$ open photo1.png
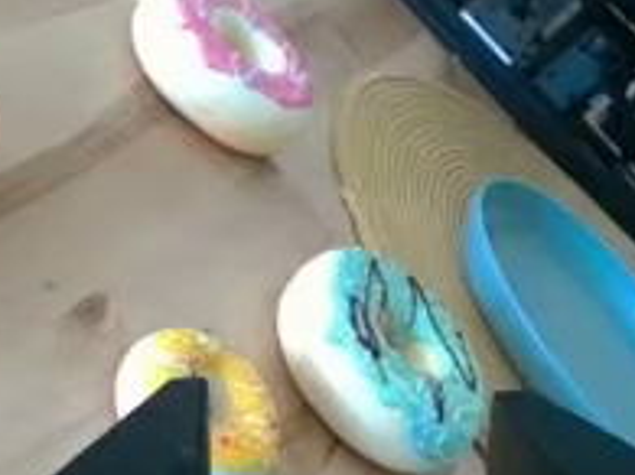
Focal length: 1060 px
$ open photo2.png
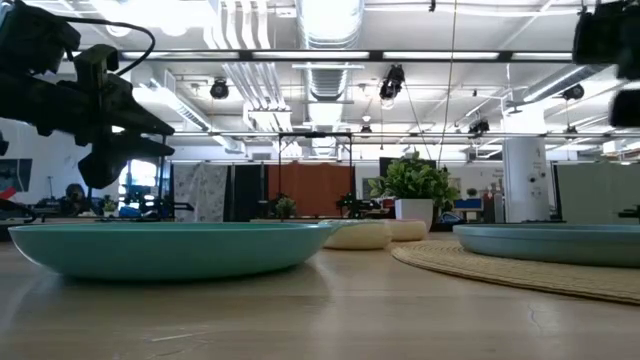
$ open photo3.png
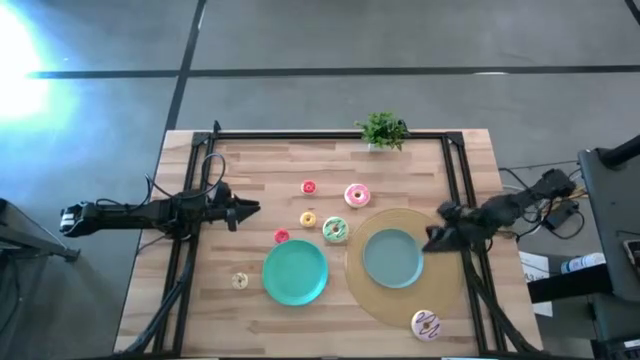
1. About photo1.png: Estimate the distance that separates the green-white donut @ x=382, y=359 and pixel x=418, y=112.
301 mm.
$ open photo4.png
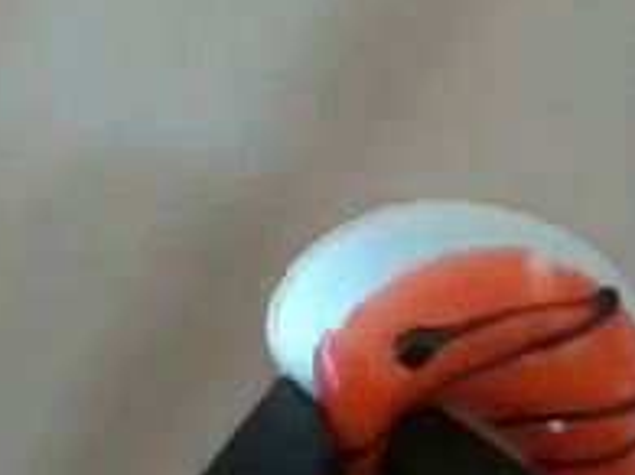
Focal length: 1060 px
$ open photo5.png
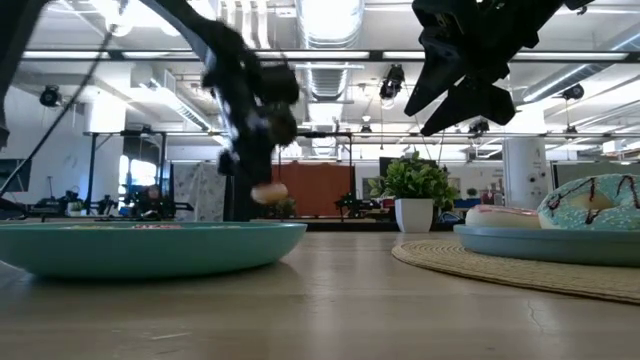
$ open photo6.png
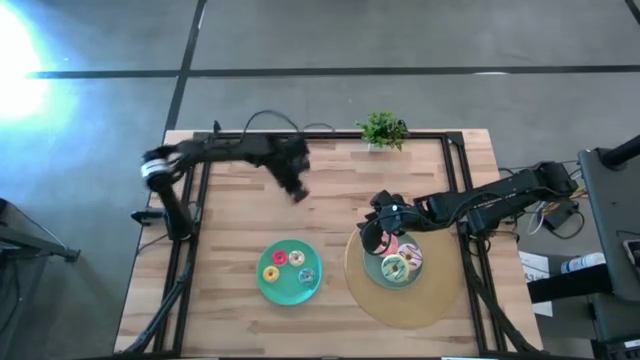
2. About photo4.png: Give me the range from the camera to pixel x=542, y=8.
191 mm.
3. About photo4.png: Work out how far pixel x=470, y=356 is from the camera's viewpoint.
99 mm.
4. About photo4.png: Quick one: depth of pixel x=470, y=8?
186 mm.
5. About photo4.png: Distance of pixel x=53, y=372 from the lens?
164 mm.
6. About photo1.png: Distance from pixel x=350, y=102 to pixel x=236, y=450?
301 mm.
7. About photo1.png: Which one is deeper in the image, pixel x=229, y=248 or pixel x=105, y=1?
Pixel x=105, y=1.
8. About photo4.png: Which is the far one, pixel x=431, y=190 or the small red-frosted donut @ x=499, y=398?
Pixel x=431, y=190.
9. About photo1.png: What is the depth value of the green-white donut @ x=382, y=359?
350 mm.
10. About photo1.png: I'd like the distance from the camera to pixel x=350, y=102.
558 mm.
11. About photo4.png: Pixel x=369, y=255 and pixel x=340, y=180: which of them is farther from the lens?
Pixel x=340, y=180.
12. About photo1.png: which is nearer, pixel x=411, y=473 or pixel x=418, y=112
Pixel x=411, y=473.
